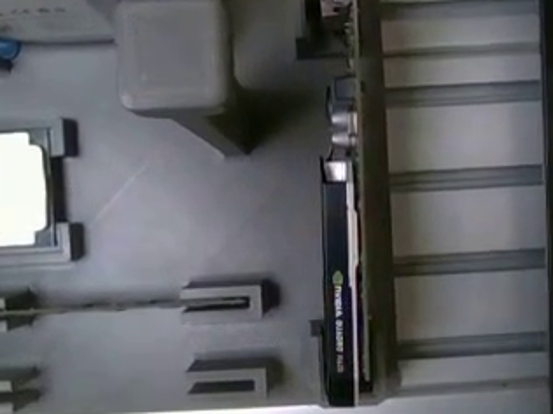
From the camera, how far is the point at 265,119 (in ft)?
1.039

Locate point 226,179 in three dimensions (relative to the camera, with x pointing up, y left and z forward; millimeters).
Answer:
(12, 22, 317)

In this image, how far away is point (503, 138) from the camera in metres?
0.316

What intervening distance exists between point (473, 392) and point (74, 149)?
0.216m

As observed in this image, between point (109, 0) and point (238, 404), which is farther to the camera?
point (238, 404)

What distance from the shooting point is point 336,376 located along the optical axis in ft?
0.801

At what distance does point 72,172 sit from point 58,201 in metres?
0.015

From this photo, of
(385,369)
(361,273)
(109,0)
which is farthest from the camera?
(385,369)

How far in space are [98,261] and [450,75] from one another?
0.599 feet

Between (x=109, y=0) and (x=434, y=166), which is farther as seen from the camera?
(x=434, y=166)

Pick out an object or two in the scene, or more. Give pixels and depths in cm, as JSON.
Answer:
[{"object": "gpu", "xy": [349, 247], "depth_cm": 24.1}, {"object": "memory stick", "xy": [93, 308], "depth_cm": 31.7}, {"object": "processor", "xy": [0, 189], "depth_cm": 30.9}]

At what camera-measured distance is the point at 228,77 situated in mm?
183

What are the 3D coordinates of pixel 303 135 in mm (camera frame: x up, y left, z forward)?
(32, -13, 316)

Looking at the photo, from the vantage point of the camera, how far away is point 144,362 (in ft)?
1.050

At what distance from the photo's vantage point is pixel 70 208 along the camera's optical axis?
32.1cm

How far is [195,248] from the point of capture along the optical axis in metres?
0.318

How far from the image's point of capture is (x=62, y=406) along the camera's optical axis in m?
0.323

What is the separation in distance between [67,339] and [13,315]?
2.6 cm
